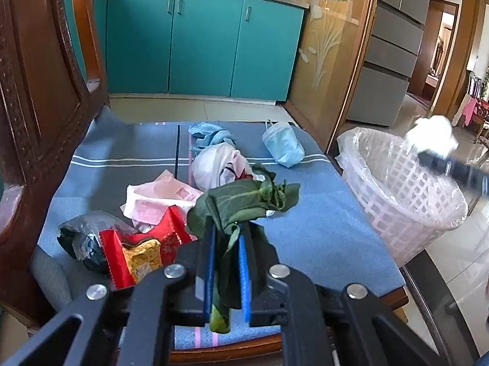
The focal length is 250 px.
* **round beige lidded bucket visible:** no
* **camera depth of the green leafy stalk:** 10.7 centimeters
* **chair pixel:** [317, 225]
